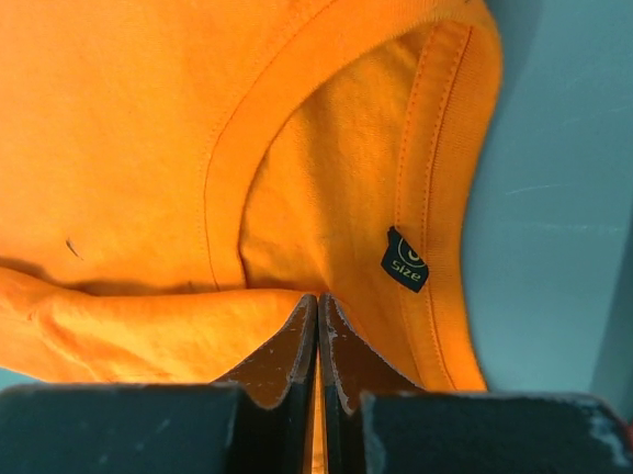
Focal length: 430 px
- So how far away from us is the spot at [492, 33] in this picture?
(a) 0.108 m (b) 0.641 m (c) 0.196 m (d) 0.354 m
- a
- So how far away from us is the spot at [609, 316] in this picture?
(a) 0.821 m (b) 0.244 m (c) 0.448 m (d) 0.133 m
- d
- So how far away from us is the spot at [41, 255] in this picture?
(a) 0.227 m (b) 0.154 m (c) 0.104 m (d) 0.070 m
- a
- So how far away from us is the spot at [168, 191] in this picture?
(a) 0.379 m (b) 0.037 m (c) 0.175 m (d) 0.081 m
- c
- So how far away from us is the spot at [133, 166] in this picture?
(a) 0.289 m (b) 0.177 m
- b
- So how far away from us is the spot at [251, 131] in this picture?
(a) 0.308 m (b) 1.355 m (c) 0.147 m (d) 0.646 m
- c
